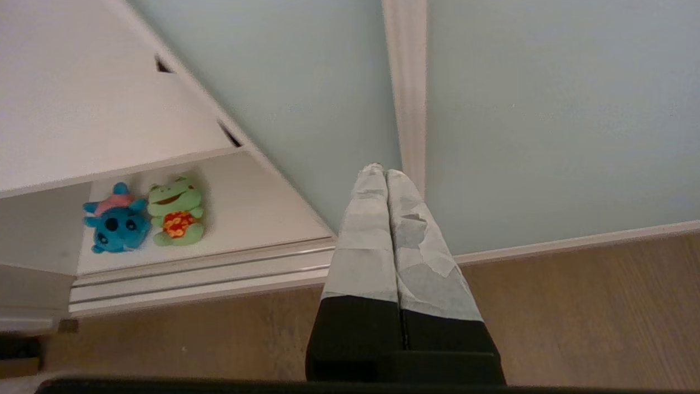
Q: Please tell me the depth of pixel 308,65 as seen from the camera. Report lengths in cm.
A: Somewhere near 27.9 centimeters.
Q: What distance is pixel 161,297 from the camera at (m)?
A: 0.908 meters, roughly.
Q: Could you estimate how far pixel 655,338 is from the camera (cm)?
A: 78.6 centimeters.
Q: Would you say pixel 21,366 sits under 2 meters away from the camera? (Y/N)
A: Y
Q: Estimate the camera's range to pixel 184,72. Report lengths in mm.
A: Pixel 184,72 sits about 263 millimeters away.
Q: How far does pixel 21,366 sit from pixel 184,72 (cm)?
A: The distance is about 111.3 centimeters.
